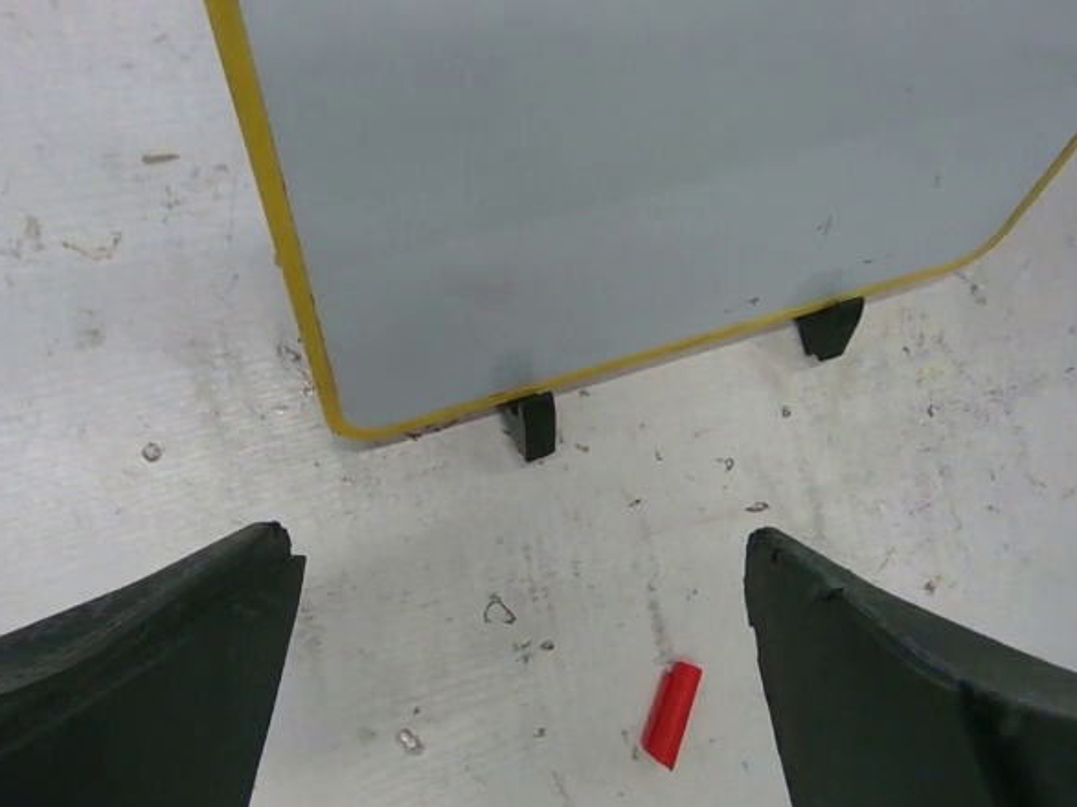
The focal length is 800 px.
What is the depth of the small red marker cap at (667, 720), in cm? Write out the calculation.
Real size ≈ 4.0 cm
Edge pixels: (656, 759), (685, 662)
Size in the image = √((685 - 656)² + (759 - 662)²) = 101 px
Depth = focal length × real size / size in the image = 800 × 4.0 / 101 = 31.7 cm
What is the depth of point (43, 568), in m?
0.277
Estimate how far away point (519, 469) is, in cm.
32.2
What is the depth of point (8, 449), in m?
0.277
